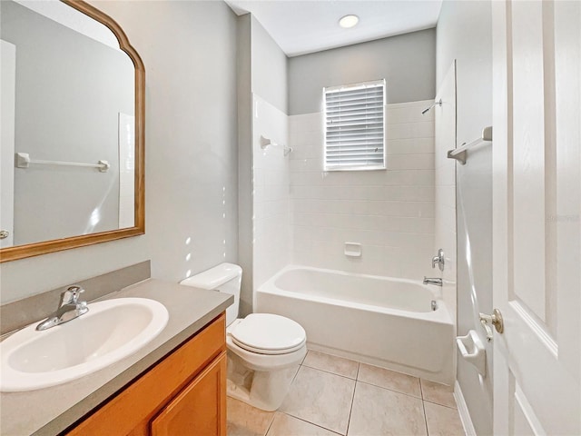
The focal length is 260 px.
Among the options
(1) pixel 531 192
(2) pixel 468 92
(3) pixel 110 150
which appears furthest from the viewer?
(2) pixel 468 92

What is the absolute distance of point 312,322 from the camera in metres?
2.11

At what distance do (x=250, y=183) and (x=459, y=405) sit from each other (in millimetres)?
2057

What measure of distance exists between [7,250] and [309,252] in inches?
91.6

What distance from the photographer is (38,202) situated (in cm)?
94

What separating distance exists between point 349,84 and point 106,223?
2.45 metres

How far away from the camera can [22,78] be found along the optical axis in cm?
88

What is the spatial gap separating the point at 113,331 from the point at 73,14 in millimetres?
1273

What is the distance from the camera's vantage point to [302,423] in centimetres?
146

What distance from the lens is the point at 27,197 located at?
0.91 m

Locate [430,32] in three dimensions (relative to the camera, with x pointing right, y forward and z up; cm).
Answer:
(126, 231, 167)

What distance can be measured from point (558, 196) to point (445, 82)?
6.27 feet

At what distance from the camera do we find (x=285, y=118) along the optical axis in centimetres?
277

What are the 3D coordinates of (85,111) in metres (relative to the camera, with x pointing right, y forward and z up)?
(-0.85, 1.07, 0.44)

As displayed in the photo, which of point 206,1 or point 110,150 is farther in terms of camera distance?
point 206,1

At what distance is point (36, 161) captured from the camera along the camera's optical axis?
0.92 m

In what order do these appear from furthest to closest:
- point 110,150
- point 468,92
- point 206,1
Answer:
1. point 206,1
2. point 468,92
3. point 110,150

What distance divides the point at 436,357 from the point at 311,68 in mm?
2829

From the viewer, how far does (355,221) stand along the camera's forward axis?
104 inches

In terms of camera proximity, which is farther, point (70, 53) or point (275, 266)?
point (275, 266)

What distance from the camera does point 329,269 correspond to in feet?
9.09

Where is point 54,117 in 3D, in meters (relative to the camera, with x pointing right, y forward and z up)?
(-0.90, 0.97, 0.38)

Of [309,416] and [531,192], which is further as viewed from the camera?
[309,416]
